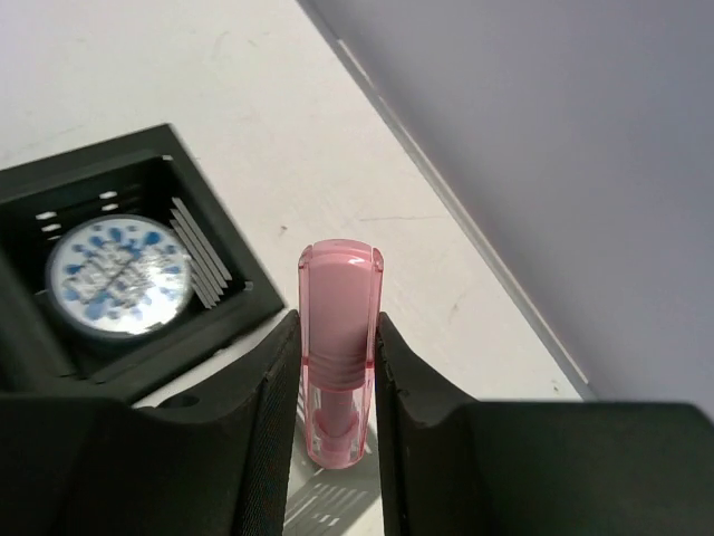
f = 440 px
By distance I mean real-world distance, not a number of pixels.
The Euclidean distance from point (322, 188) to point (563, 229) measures 23 centimeters.
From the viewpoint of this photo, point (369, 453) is 21 centimeters away.
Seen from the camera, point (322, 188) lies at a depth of 39 centimeters.
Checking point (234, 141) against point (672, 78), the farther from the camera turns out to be point (234, 141).
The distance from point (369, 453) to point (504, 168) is 31 centimeters.
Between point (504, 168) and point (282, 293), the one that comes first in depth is point (282, 293).
